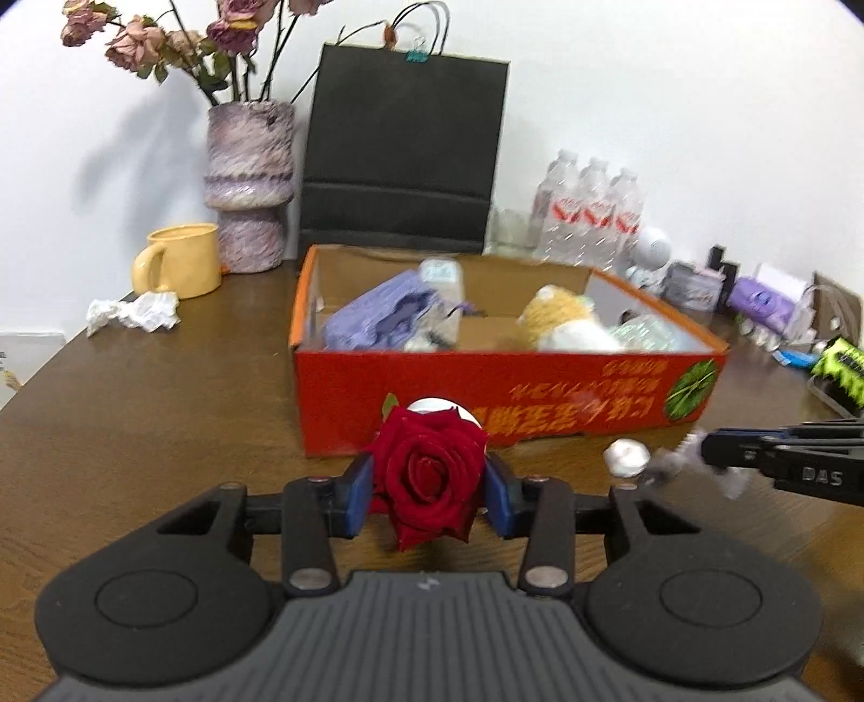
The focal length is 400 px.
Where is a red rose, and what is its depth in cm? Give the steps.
Position in the image: (430, 459)
Edges: (423, 542), (430, 413)
Span in pixels = sqrt((430 - 423)**2 + (542 - 413)**2) = 129 px
True span ~ 4.6 cm
Distance from the camera = focal length * true span / span in pixels = 400 * 4.6 / 129 = 14.3 cm
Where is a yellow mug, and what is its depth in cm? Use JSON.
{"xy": [178, 259], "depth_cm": 38.6}
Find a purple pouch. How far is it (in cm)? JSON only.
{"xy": [382, 318], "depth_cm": 25.4}
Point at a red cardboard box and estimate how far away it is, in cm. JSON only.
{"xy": [523, 393], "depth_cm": 22.6}
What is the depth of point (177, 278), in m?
0.395
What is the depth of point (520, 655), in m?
0.042
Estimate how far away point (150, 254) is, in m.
0.351
